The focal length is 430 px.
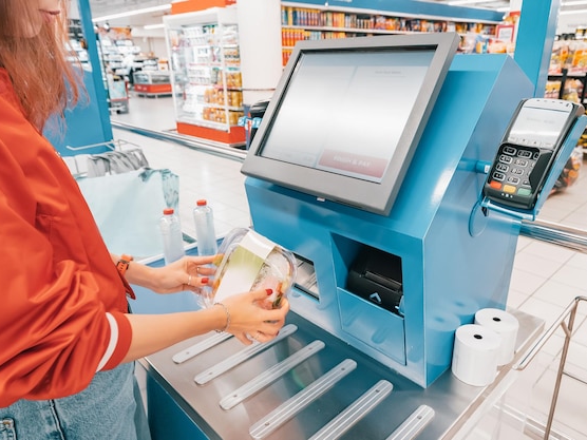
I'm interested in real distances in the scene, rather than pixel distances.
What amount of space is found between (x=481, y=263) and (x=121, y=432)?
89 cm

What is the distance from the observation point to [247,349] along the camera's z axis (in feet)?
3.72

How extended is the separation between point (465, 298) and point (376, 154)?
0.40m

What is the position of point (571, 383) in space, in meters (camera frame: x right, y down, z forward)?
(1.58, 0.93, 2.48)

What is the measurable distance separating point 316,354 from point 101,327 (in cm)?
61

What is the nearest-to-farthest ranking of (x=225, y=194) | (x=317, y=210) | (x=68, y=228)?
(x=68, y=228) → (x=317, y=210) → (x=225, y=194)

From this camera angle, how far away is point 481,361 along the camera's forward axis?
962mm

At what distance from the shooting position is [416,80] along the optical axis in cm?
90

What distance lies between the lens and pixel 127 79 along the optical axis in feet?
70.5

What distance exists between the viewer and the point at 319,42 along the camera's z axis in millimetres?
1114

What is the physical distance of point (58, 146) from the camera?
134 inches

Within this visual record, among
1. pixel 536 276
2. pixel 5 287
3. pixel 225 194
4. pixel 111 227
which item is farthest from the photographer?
pixel 225 194

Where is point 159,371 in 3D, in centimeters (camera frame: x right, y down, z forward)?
(-33, 37, 106)

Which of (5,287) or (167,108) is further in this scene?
(167,108)

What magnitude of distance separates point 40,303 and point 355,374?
72 centimetres

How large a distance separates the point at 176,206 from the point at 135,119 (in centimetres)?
1174

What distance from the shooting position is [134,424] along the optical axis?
104cm

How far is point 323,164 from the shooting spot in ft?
3.26

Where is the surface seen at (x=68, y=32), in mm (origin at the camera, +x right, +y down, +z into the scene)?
(-508, -424, 977)

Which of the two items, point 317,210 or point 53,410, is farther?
point 317,210

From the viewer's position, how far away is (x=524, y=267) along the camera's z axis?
3.97 metres

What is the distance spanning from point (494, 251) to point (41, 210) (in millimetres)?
978

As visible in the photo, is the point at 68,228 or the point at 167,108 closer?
the point at 68,228
